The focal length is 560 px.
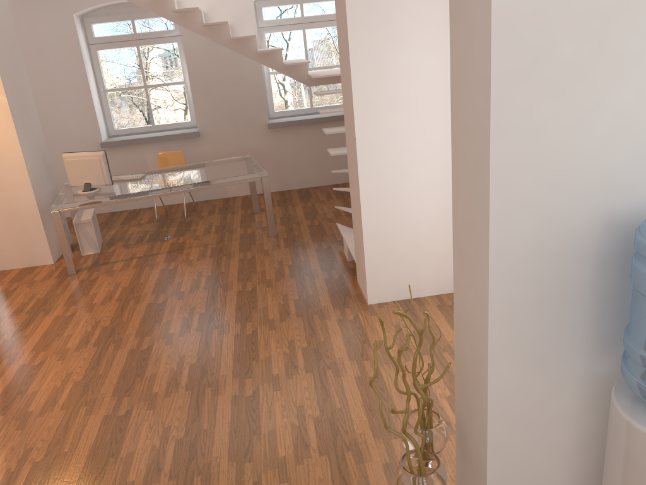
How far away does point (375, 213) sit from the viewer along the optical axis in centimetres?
432

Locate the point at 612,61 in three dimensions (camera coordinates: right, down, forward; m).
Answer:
(0.85, -0.53, 1.64)

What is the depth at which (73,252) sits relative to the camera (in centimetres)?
652

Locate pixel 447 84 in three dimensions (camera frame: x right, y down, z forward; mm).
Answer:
(902, -1139, 4048)

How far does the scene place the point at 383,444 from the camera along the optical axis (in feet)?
9.94

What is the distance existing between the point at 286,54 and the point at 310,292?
5.96 meters

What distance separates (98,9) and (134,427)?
6.14 m

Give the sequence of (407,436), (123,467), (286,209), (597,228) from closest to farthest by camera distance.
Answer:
(597,228) → (407,436) → (123,467) → (286,209)

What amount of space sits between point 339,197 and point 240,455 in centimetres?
490

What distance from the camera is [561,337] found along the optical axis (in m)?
1.95

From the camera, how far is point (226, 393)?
3602 mm

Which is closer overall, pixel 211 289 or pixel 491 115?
pixel 491 115

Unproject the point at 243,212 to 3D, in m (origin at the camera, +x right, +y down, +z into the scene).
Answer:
(-1.05, -0.40, 7.38)

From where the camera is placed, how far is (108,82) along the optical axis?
9389 mm

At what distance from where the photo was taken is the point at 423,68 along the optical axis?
399cm

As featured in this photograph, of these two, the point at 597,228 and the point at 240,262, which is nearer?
the point at 597,228

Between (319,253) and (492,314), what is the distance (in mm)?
3910

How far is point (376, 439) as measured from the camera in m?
3.07

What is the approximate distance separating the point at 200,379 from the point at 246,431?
68cm

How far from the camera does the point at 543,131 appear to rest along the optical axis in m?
1.69

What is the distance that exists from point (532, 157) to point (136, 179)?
17.9 ft

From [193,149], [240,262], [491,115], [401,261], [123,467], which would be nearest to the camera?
[491,115]
